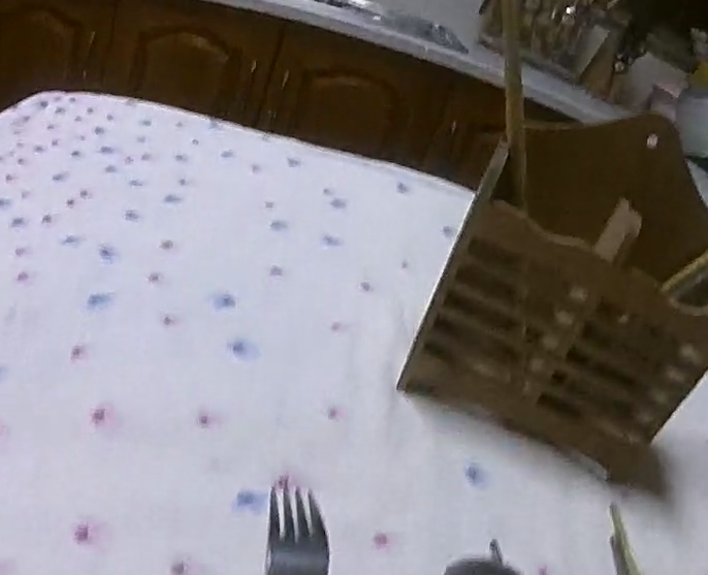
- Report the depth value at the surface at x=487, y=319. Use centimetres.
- ~30.9 centimetres
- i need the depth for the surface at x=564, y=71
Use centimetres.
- ~159.0 centimetres
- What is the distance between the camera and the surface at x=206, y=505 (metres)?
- ~0.234 metres
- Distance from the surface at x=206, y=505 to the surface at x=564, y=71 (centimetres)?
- ~163.4 centimetres
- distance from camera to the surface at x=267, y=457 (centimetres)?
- ~26.6 centimetres
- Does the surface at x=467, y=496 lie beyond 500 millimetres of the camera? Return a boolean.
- False
